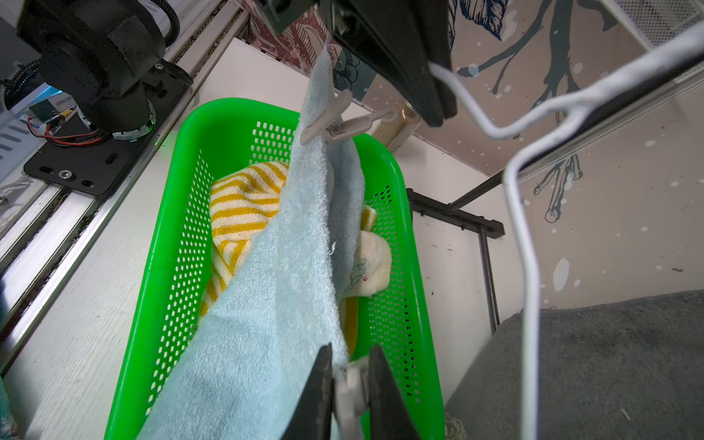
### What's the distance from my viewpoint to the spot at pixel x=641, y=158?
46.8 cm

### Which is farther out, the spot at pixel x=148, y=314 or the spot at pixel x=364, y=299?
The spot at pixel x=364, y=299

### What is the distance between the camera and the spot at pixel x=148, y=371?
17.4 cm

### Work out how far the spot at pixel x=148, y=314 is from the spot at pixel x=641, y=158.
77.6 cm

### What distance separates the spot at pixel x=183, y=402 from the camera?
17.0 cm

